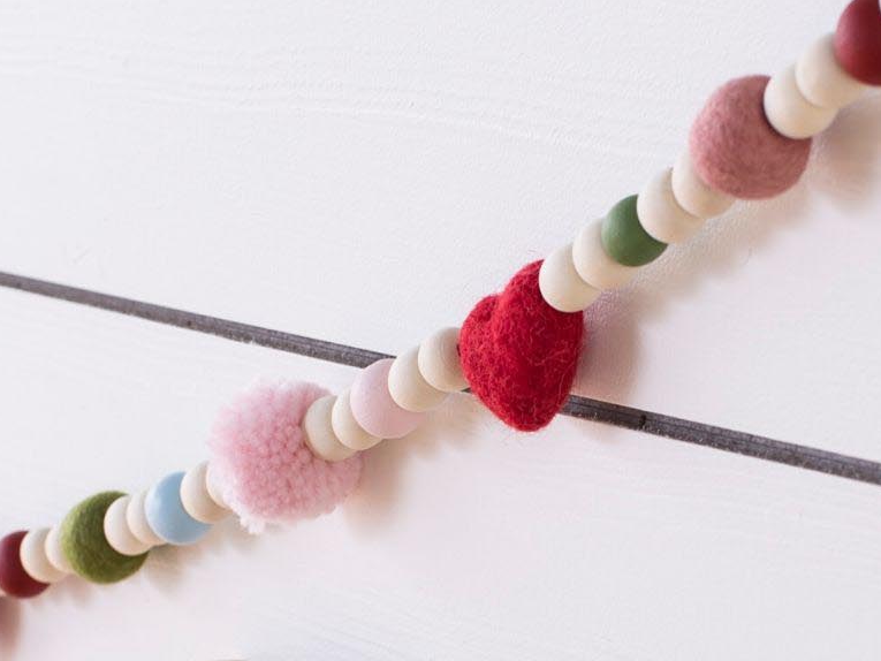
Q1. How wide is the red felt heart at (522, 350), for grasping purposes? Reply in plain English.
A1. Roughly 28mm.

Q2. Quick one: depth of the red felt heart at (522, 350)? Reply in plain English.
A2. Roughly 671mm.

